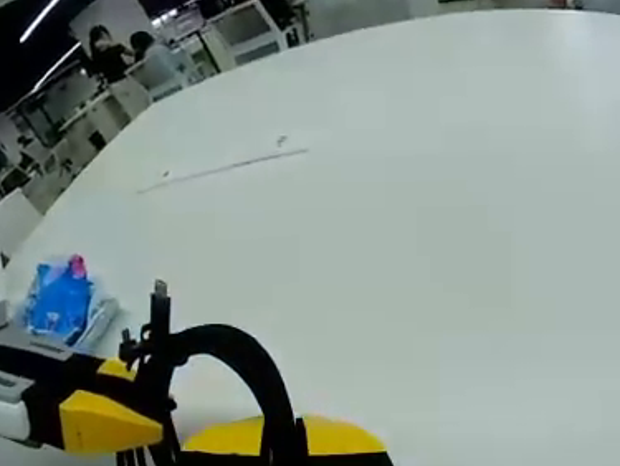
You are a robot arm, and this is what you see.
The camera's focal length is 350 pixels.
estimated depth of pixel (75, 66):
4.25 meters
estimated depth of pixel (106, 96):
3.48 meters
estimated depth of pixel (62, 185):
3.94 meters
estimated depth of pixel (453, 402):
0.15 meters
